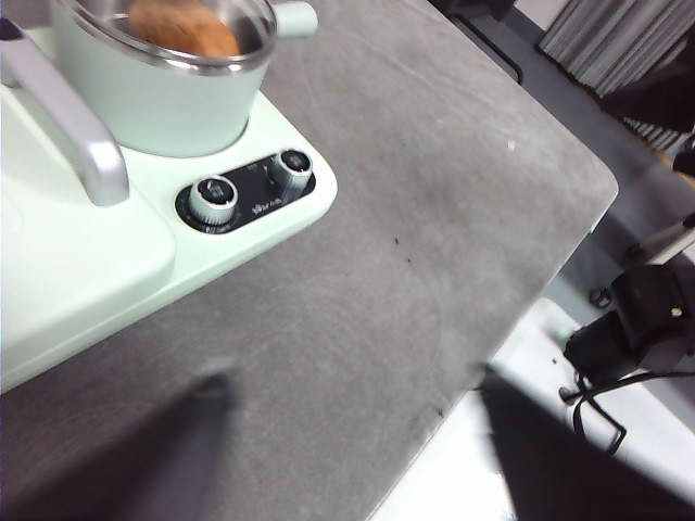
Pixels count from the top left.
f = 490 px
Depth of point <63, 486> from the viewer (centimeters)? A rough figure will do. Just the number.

7

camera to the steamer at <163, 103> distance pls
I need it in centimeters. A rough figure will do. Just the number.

35

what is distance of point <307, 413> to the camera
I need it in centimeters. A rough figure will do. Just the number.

38

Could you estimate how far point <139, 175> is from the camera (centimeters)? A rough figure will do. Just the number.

37

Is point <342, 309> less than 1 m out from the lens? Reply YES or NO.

YES.

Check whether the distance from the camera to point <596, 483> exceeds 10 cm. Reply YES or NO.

NO.

